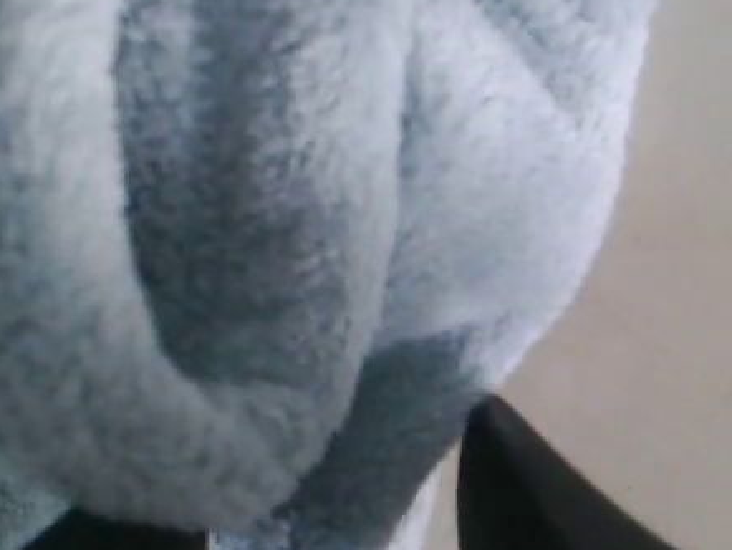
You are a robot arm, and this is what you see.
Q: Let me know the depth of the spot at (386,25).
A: Its depth is about 3 in.
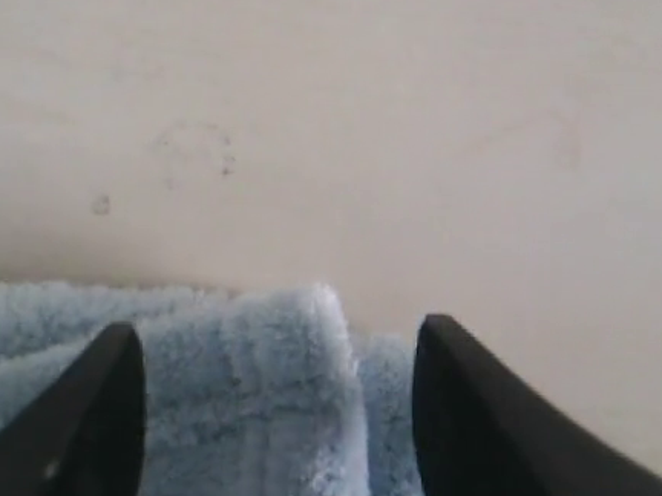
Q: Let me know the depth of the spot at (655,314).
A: Its depth is about 7 in.
